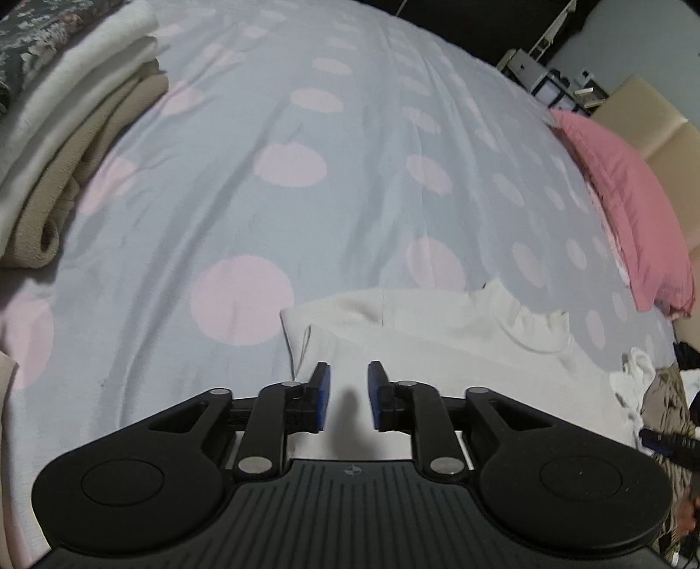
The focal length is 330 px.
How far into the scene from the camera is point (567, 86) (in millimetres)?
1317

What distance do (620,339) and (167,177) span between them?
71.3 cm

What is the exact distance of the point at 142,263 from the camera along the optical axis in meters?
0.197

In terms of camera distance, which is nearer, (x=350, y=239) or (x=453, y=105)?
(x=350, y=239)

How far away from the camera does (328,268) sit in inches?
10.20

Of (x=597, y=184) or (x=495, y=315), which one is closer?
(x=495, y=315)

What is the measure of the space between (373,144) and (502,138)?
0.398 meters

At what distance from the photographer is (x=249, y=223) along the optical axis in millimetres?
248

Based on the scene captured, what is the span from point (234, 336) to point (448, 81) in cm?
76.7

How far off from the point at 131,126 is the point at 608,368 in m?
0.707

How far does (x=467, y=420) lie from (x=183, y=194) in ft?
0.841

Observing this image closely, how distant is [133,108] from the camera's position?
229mm

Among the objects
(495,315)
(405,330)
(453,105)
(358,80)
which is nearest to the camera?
(405,330)

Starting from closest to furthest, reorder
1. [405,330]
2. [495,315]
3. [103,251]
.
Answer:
[103,251], [405,330], [495,315]

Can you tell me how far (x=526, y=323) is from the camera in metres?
0.321

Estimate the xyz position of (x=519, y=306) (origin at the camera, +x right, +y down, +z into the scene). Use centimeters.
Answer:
(18.0, 1.4, 32.0)

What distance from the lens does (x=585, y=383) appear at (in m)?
0.341

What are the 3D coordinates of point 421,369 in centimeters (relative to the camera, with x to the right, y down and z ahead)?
(5.4, 6.0, 24.9)

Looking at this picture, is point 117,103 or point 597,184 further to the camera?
point 597,184

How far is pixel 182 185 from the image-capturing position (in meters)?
0.238

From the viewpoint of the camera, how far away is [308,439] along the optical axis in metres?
0.191

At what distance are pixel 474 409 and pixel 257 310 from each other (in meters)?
0.169

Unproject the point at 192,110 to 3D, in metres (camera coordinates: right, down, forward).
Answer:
(-0.174, -0.199, 0.284)
